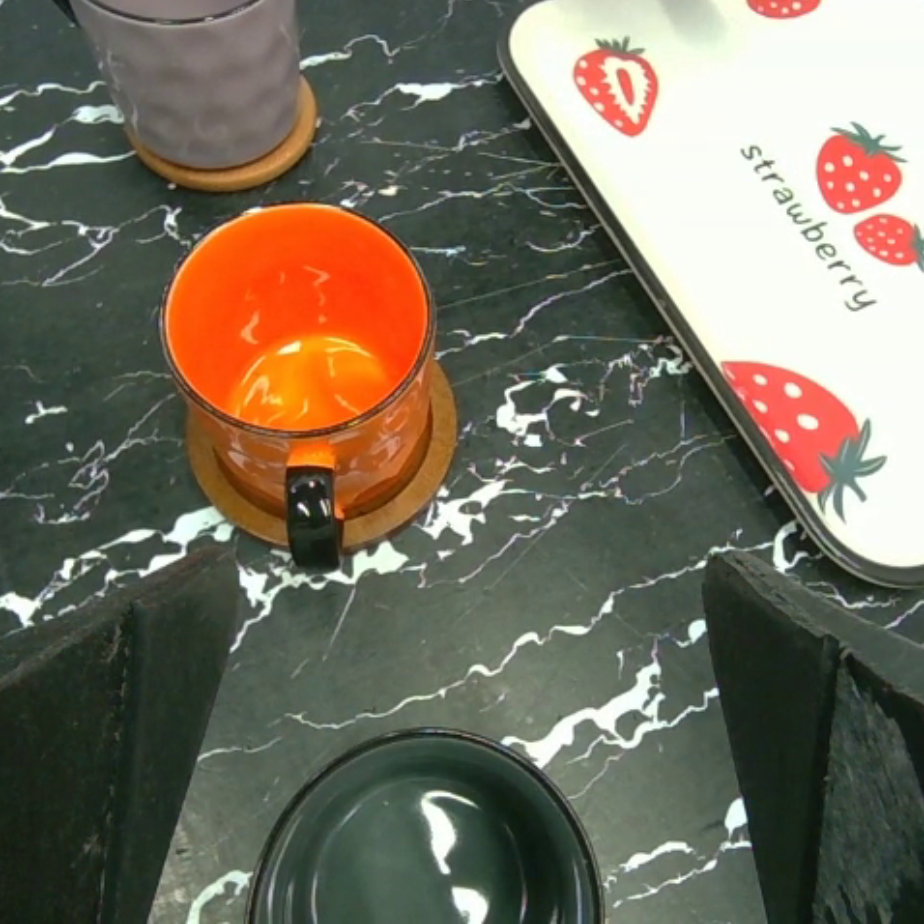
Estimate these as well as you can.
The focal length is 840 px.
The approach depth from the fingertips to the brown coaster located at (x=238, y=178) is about 27 centimetres.
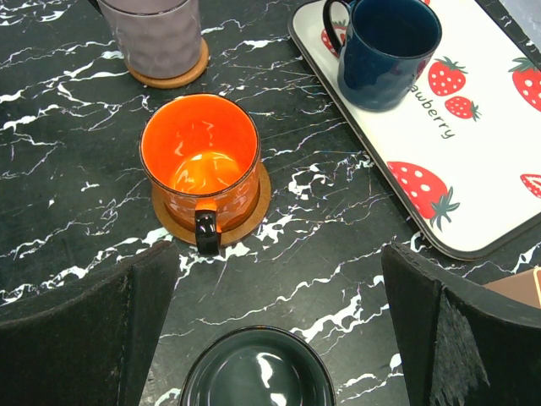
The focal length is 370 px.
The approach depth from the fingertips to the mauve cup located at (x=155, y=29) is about 25 centimetres.
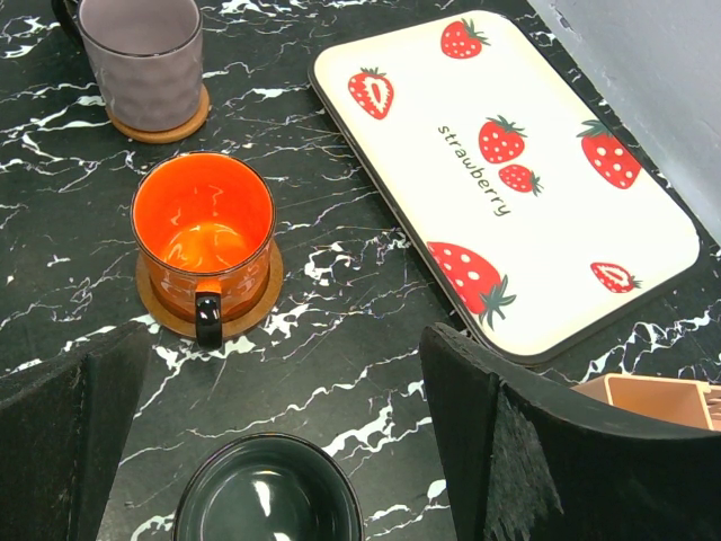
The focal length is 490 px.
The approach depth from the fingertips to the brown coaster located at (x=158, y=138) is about 28 centimetres.
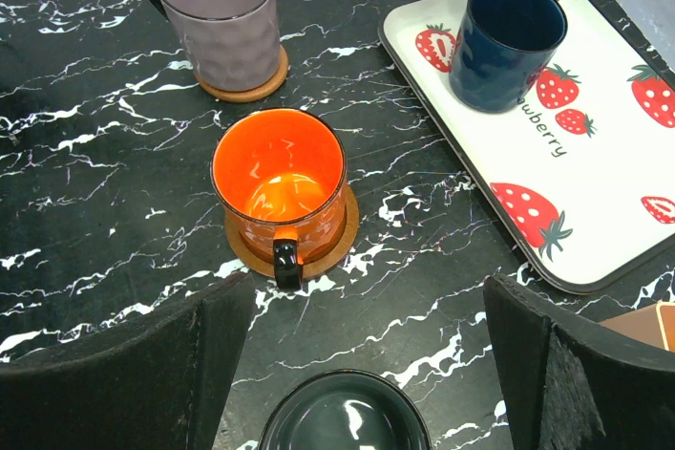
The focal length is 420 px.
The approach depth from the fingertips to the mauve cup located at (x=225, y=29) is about 24 centimetres.
